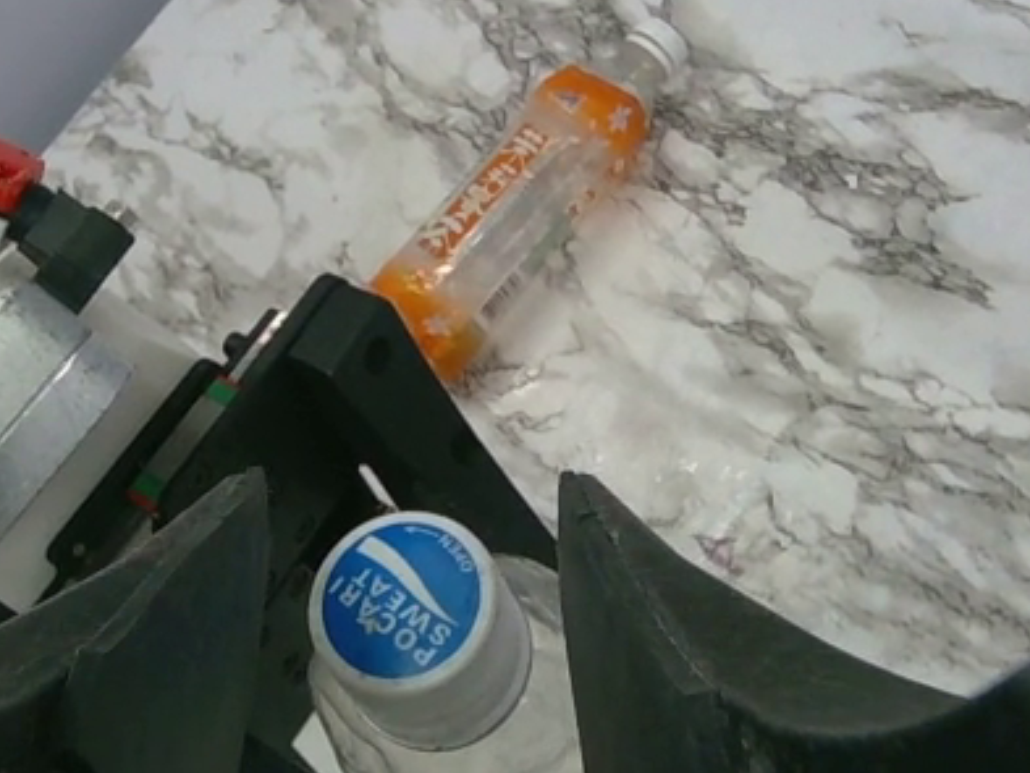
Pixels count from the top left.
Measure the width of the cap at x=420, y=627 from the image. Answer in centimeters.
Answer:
about 3.8 cm
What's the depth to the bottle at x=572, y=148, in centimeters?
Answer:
about 50.8 cm
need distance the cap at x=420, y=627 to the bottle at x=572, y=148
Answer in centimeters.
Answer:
about 39.3 cm
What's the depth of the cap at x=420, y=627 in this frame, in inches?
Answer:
about 5.9 in
